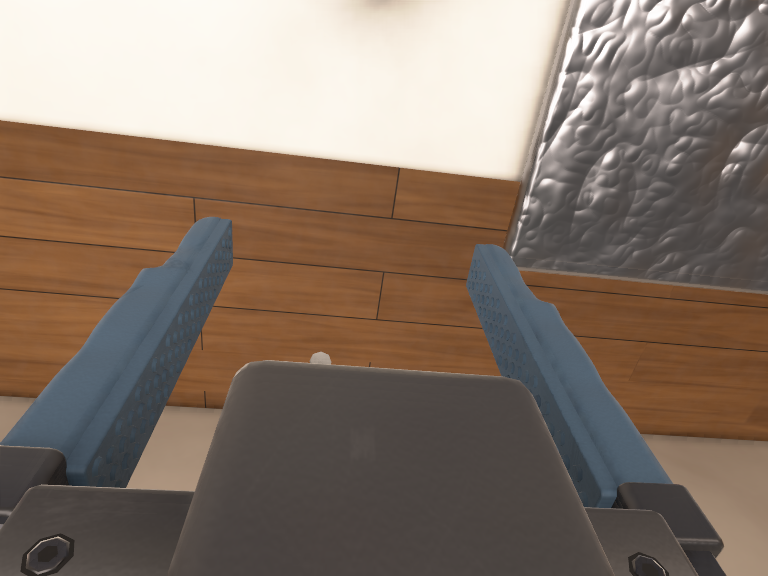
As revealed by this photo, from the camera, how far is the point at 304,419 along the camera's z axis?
0.142 ft

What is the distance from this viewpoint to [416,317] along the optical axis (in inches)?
50.40

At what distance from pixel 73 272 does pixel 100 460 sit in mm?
1289

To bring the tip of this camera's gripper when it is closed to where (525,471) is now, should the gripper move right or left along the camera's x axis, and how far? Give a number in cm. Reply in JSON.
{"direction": "right", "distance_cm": 2.2}

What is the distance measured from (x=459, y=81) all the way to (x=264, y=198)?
86.3cm

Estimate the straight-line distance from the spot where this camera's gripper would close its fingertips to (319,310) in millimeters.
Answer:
1098

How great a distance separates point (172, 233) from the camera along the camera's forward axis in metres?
1.129

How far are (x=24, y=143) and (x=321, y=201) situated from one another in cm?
61.7

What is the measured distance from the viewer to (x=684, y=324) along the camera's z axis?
1340 mm

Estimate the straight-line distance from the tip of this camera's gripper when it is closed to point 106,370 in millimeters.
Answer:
92

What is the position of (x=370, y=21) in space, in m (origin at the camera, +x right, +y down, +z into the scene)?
(-0.008, -0.152, 0.281)

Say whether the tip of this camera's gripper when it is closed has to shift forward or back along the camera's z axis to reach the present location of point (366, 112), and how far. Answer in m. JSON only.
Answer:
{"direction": "forward", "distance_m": 0.138}

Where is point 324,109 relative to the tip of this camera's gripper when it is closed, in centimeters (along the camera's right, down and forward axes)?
(-2.7, -9.8, 13.5)

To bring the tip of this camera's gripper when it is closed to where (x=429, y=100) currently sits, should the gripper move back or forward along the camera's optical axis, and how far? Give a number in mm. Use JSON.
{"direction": "forward", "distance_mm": 136}

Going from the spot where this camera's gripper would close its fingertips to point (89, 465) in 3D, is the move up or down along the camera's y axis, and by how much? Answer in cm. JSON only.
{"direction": "down", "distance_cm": 3.9}

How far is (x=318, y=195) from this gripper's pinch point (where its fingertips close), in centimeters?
96.6

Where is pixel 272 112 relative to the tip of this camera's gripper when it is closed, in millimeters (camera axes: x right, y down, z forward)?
(-59, -96, 135)

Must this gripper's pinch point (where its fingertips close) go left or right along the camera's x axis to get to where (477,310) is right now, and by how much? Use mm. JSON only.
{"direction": "right", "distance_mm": 40}

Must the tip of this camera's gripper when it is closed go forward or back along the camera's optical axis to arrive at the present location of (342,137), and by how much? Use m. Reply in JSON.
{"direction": "forward", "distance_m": 0.144}

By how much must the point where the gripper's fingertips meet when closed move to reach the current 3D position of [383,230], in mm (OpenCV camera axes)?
(9, -123, 987)
